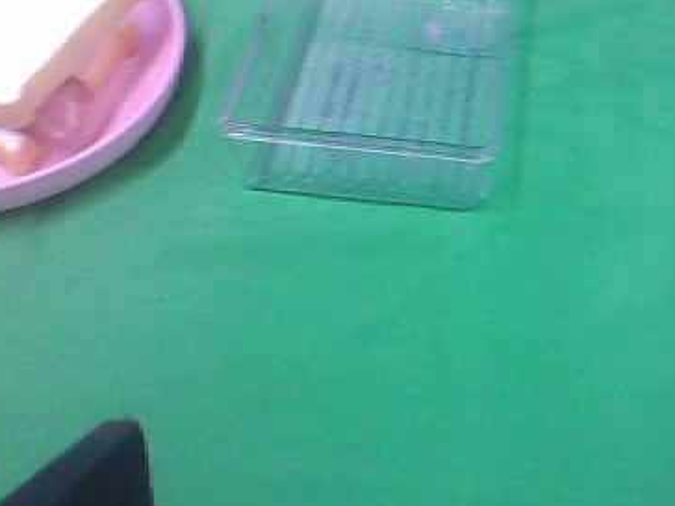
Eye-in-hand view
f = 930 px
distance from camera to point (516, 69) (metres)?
About 0.520 metres
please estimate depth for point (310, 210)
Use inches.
About 18.1 inches
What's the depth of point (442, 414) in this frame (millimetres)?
About 387 millimetres
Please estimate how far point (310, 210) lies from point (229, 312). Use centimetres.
About 6.9 centimetres
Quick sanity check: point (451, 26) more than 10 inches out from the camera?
Yes
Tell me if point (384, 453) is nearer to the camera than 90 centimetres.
Yes
